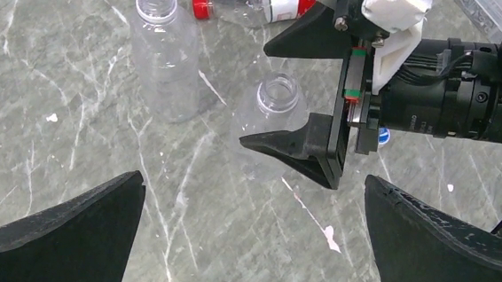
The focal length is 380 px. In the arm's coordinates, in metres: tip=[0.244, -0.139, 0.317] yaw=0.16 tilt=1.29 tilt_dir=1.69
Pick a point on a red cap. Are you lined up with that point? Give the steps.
Red cap: at (200, 3)
Spot straight below the gripper: (226, 256)
Offset right in the image ≈ -0.052 m
Offset up in the image ≈ 0.313 m
Image right, in the arm's axes = (cos(yaw), sin(yaw)) = (cos(0.16), sin(0.16)) = (0.987, 0.159)
Image up, in the arm's axes = (-sin(yaw), cos(yaw)) = (-0.159, 0.987)
Move = offset right * image right + offset up * image up = -0.052 * (0.987, 0.159) + 0.313 * (-0.159, 0.987) = (-0.101, 0.301) m
Target = tip + move = (0.244, -0.139) + (-0.101, 0.301) = (0.143, 0.162) m
Length of the move = sqrt((-0.101)^2 + 0.301^2) = 0.317 m
Lined up (within 0.02 m)? 0.317 >= 0.02, so no
